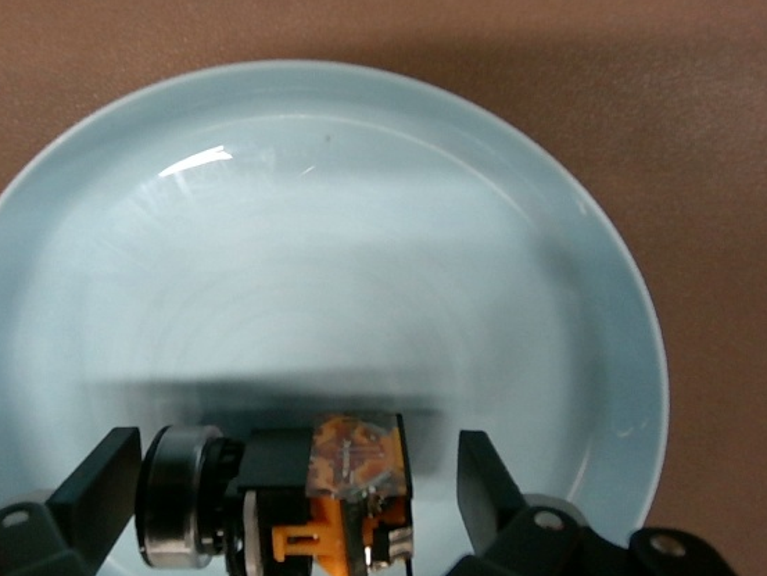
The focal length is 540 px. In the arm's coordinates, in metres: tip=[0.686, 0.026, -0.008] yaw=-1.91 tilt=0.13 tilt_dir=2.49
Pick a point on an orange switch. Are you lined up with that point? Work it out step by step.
Orange switch: at (329, 536)
Spot straight below the gripper: (299, 459)
Error right in the image: about 0.012 m
Error up in the image: about 0.012 m, ignoring height (the point only appears below the landing spot because of the viewpoint)
Image right, in the arm's axes = (cos(yaw), sin(yaw)) = (cos(-1.91), sin(-1.91)) = (-0.333, -0.943)
Image up, in the arm's axes = (-sin(yaw), cos(yaw)) = (0.943, -0.333)
Move = error right * image right + error up * image up = 0.012 * (-0.333, -0.943) + 0.012 * (0.943, -0.333) = (0.007, -0.015) m
Goal = tip + move = (0.686, 0.026) + (0.007, -0.015) = (0.693, 0.011) m
Distance to move = sqrt(0.007^2 + (-0.015)^2) = 0.017 m
Lined up (within 0.02 m)? 0.017 < 0.02, so yes
